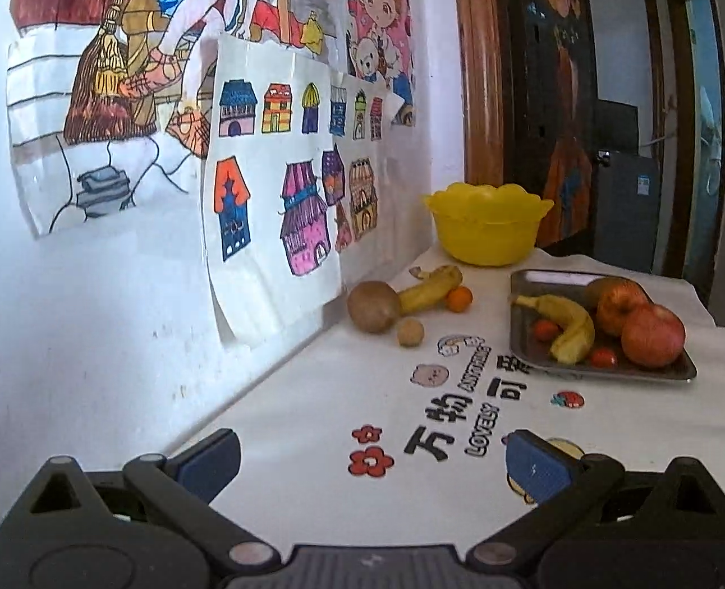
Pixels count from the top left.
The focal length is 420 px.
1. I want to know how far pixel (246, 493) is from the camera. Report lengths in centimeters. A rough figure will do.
Somewhere near 24 cm.
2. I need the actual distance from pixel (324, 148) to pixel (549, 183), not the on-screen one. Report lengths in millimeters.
Around 867 mm.
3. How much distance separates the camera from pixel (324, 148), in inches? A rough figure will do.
Roughly 17 in.
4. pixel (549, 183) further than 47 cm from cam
Yes
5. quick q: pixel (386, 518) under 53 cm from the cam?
Yes
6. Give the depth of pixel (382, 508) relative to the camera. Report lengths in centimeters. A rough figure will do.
About 23 cm.
